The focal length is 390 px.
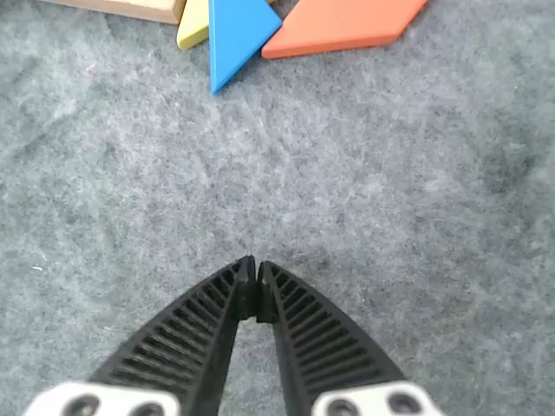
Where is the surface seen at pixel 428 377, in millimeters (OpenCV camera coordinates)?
(48, 57, 132)

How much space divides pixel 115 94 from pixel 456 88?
12.3 cm

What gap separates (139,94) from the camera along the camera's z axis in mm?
143

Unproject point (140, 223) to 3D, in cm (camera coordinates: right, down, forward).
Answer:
(-5.1, 0.5, 13.8)

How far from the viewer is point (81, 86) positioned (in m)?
0.14

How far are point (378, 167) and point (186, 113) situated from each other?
0.236 feet

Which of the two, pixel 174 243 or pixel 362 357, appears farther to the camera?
pixel 174 243

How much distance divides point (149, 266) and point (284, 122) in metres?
0.07

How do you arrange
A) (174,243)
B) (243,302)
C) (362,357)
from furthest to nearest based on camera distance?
(174,243), (243,302), (362,357)

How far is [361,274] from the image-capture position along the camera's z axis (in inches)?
5.35

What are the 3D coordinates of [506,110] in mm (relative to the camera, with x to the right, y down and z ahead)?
(79, -35, 141)

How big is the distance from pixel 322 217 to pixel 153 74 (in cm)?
8.0

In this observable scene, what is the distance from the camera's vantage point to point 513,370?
13.2cm

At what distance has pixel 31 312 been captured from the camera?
13.6cm

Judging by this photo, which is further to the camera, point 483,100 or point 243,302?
point 483,100

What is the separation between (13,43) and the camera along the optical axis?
144 millimetres

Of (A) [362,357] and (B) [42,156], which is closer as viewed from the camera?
(A) [362,357]

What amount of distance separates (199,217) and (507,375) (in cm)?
11.8

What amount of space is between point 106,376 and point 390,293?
0.09 meters

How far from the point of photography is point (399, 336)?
13.4cm

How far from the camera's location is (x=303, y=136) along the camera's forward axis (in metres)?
0.14

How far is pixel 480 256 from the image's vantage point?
0.445ft

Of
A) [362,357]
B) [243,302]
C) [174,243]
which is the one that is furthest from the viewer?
[174,243]
